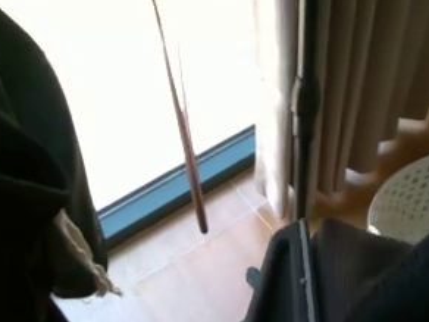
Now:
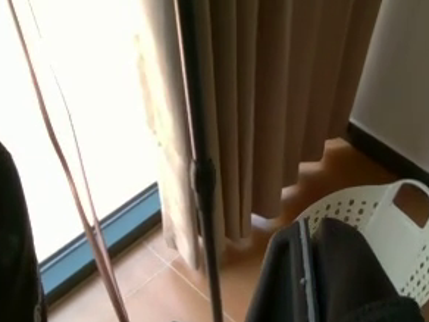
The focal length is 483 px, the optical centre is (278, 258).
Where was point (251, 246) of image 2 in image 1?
[343, 201]
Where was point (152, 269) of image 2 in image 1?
[237, 212]
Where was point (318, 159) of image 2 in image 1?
[421, 118]
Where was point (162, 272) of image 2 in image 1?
[246, 216]
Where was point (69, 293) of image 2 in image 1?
[156, 224]
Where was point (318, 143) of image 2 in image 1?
[423, 101]
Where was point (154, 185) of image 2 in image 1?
[252, 128]
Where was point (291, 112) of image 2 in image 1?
[404, 61]
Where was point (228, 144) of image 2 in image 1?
[332, 87]
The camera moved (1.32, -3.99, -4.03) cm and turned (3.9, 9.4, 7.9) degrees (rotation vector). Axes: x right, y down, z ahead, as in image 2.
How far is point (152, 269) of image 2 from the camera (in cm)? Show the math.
Same point in image 1: (237, 212)
Lens distortion: small
With the camera's turn undone = (237, 212) rotated by (-3.9, -9.4, -7.9) degrees = (152, 256)
Parallax in y = 256 - 269 = -13 px
Pixels from centre = 256 - 258 = -2 px
Depth = (focal length * move down - pixels from centre * move ahead) / parallax = (483 * (-3.99) - (-2) * (-4.03)) / (-13) = (-1927.17 - 8.06) / (-13) = -1935.23 / (-13) = 148.9 cm
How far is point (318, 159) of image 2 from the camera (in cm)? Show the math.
Same point in image 1: (421, 118)
Lens distortion: small
With the camera's turn undone = (421, 118) rotated by (-3.9, -9.4, -7.9) degrees = (319, 145)
Parallax in y = 145 - 159 = -14 px
Pixels from centre = 145 - 258 = -113 px
Depth = (focal length * move down - pixels from centre * move ahead) / parallax = (483 * (-3.99) - (-113) * (-4.03)) / (-14) = (-1927.17 - 455.39) / (-14) = -2382.56 / (-14) = 170.2 cm
